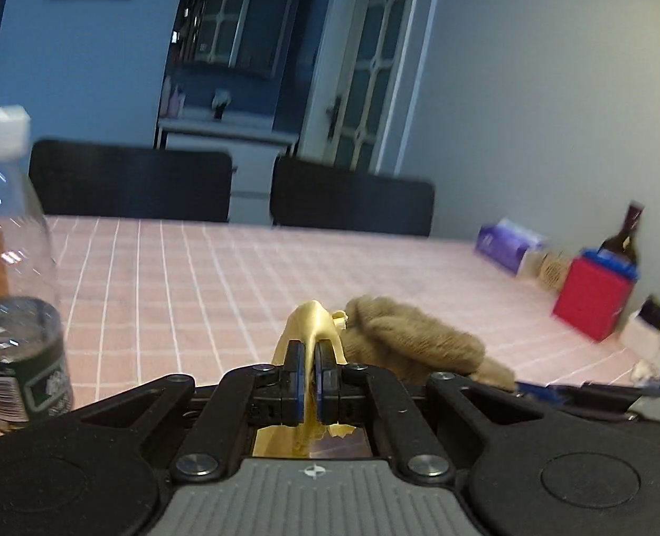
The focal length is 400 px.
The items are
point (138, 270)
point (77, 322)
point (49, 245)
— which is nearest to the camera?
point (49, 245)

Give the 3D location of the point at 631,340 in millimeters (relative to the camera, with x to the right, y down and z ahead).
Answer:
(560, 139, 563)

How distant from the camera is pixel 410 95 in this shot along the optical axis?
1272 mm

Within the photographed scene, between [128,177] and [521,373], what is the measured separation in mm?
721

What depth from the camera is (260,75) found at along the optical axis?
2.279m

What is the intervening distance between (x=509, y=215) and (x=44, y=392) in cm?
103.7

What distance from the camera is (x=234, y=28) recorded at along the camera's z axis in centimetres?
207.3

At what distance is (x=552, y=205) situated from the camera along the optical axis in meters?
0.837

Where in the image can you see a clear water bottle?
(5, 274)

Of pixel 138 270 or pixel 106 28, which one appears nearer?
pixel 138 270

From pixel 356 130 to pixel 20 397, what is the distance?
1.838 meters

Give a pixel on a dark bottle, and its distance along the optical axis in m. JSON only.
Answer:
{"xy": [621, 235], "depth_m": 0.614}

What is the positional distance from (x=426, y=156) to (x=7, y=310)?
1268mm

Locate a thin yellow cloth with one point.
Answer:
(308, 326)

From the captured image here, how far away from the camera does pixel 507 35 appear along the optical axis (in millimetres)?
885

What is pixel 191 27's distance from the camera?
1.886 m

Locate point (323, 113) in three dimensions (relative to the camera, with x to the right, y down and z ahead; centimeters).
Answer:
(-3.2, -83.2, 200.8)

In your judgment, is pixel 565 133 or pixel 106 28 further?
pixel 106 28

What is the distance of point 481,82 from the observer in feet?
3.291

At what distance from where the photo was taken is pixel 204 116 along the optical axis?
89.47 inches

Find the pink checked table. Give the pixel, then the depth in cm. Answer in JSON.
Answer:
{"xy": [185, 283], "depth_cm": 48.4}
